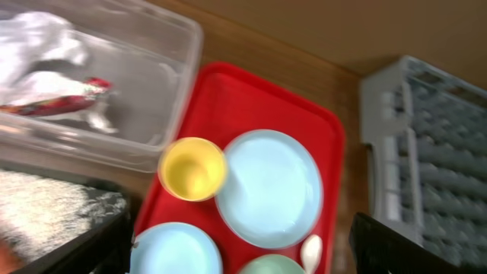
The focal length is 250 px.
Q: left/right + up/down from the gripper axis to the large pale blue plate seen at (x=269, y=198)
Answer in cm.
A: Right 4.2 centimeters, down 19.3 centimeters
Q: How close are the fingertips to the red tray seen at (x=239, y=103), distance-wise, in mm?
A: 353 millimeters
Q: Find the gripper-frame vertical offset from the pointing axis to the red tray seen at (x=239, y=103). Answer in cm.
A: Down 6.6 centimeters
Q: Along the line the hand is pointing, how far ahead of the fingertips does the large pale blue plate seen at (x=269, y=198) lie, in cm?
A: 24.8 centimeters
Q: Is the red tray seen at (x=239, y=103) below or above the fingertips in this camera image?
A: Above
